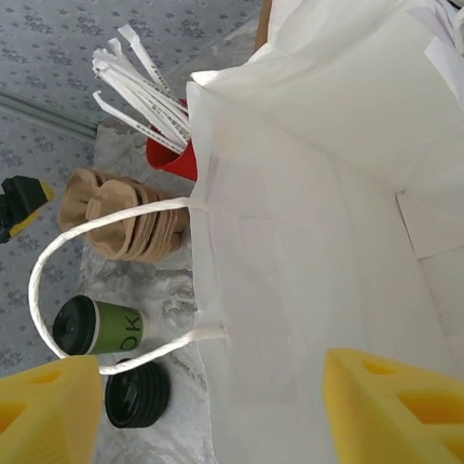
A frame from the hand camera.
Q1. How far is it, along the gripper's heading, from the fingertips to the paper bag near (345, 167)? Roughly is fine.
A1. ~0.25m

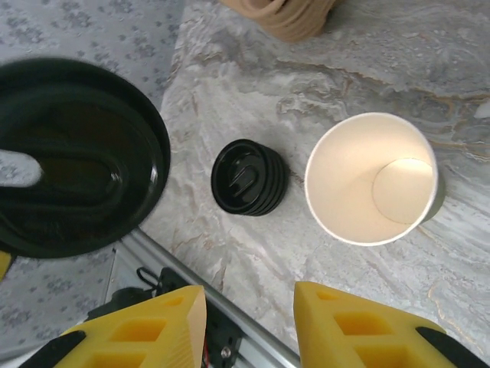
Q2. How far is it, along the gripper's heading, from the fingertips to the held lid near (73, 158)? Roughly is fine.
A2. ~0.04m

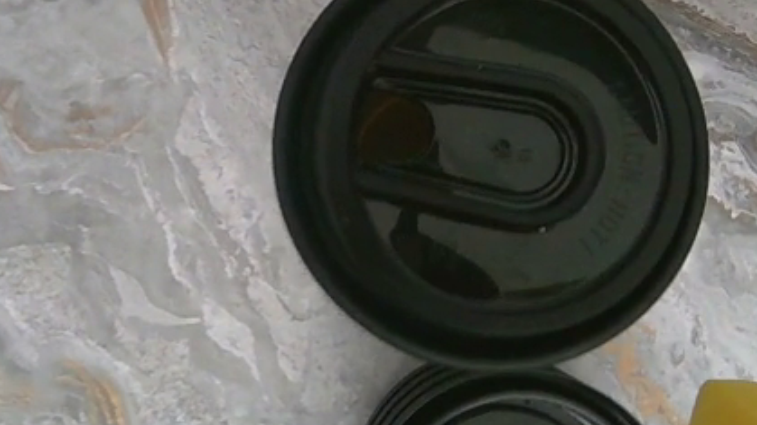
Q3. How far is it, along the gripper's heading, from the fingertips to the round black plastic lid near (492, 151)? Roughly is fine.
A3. ~0.05m

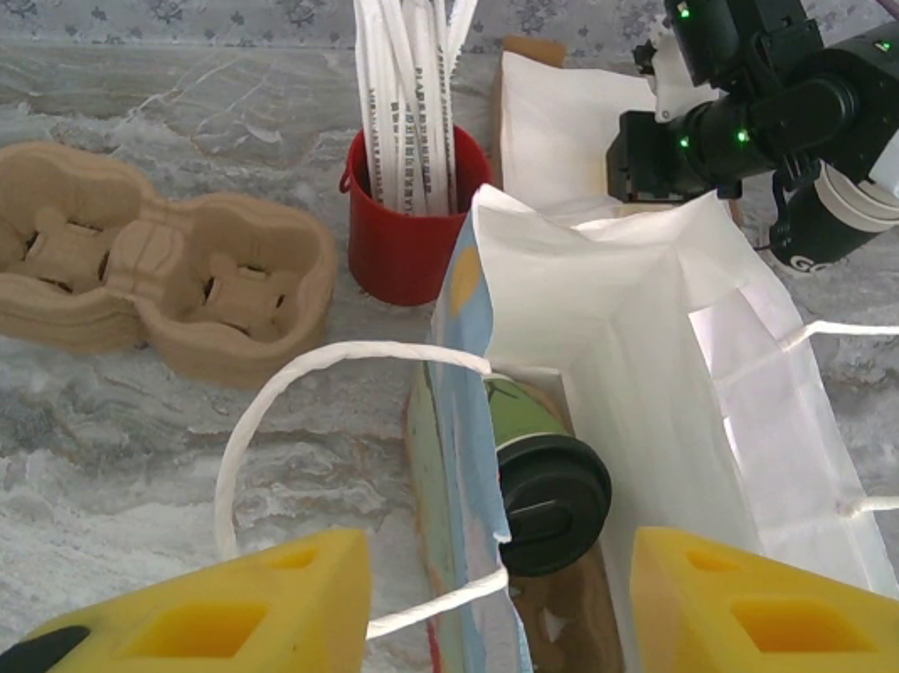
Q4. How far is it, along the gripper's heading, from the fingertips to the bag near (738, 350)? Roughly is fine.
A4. ~0.18m

